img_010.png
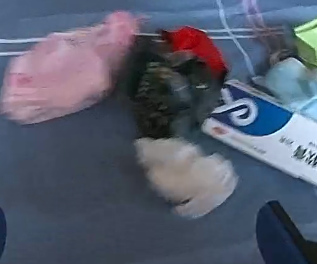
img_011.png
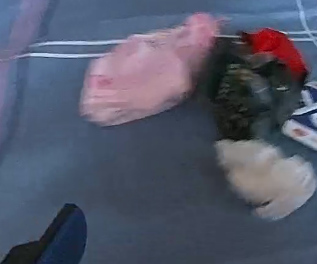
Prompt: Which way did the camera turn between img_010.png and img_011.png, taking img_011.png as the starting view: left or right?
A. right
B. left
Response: A. right

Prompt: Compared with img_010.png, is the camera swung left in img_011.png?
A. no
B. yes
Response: B. yes

